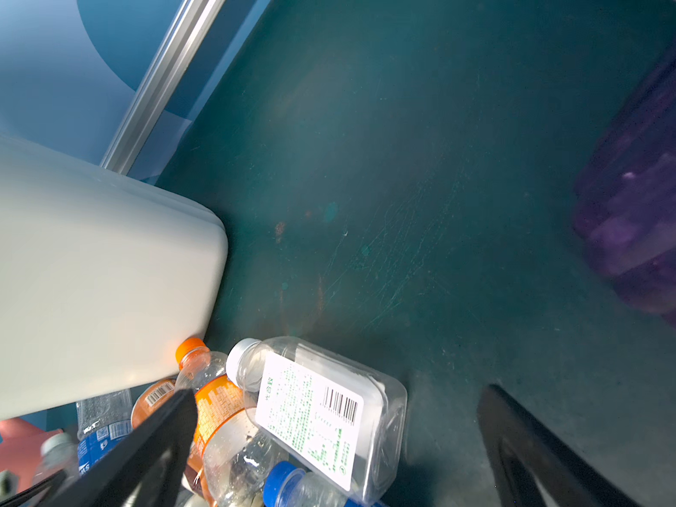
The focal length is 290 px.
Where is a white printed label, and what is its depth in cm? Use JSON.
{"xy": [309, 411], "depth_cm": 20.4}
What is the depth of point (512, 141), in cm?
19.2
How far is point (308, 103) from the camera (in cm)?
32.3
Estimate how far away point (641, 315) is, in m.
0.144
